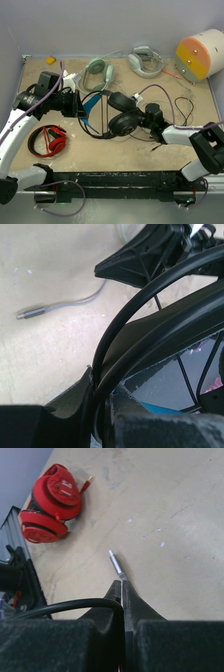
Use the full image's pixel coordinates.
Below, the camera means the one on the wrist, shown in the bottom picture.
Input: Say the depth of the small silver jack plug at (114, 563).
1) 17.5 cm 2) 28.3 cm
Output: 2) 28.3 cm
Input: Which sits in front relative to the camera, point (119, 474) or point (203, 472)?
1) point (203, 472) 2) point (119, 474)
Output: 1) point (203, 472)
Input: ok so point (151, 588) and point (13, 585), which one is further away from the camera in this shot
1) point (151, 588) 2) point (13, 585)
Output: 2) point (13, 585)
Input: Given point (201, 521) and point (9, 607), return the one closer to the camera.
1) point (9, 607) 2) point (201, 521)
Output: 2) point (201, 521)
Input: Tell me the distance from the camera to point (196, 498).
1) 104.9 cm 2) 49.2 cm 3) 23.1 cm
Output: 3) 23.1 cm
Input: Point (9, 607) and the small silver jack plug at (114, 563): distance?
1) 64.0 cm 2) 17.4 cm 3) 33.4 cm 4) 122.7 cm
Output: 3) 33.4 cm
Input: What's the length of the vector from point (203, 472) to point (13, 585)?
1) 71.7 cm 2) 42.2 cm
Output: 2) 42.2 cm
